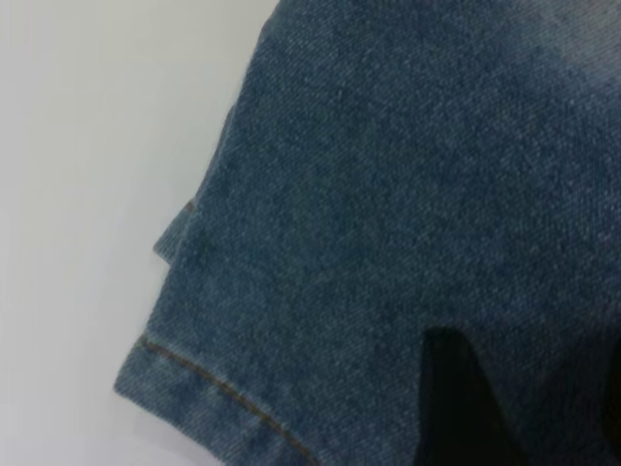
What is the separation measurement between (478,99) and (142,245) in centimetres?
10.4

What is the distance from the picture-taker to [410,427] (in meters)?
0.134

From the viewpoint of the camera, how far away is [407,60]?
14.7cm

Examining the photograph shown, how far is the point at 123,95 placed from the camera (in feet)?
0.635

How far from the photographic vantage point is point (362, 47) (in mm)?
151

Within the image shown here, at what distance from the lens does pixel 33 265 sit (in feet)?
0.619

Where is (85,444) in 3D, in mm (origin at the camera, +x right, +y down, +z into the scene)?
(-65, 58, 170)

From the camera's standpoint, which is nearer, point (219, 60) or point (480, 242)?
point (480, 242)

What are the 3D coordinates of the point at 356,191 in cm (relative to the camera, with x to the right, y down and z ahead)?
(1.0, -1.2, 14.6)

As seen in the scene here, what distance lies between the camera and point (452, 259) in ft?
0.444

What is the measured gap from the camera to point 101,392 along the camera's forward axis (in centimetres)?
17.1

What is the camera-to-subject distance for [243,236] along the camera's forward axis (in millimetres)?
155

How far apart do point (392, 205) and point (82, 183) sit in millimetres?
105

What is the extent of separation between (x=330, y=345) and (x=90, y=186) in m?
0.098

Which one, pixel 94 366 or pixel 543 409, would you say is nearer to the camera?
pixel 543 409

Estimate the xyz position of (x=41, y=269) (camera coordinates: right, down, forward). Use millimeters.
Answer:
(-86, 9, 187)

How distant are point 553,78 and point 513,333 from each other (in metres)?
0.059

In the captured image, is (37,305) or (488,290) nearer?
(488,290)

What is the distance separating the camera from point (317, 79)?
6.03 inches

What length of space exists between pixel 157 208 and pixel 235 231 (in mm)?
37

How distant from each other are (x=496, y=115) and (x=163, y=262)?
0.101 m
